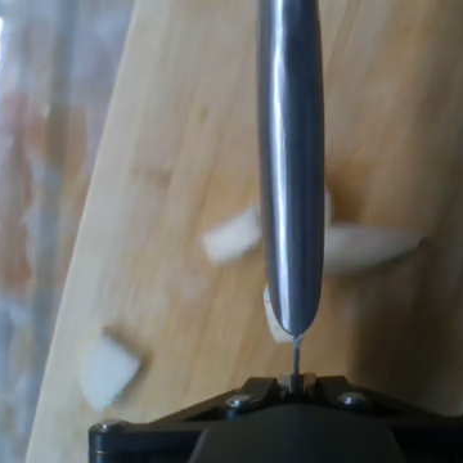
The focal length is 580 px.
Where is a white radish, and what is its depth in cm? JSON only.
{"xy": [111, 365], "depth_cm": 30.4}
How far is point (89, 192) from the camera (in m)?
0.296
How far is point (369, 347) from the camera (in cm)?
30.8
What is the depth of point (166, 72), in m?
0.284
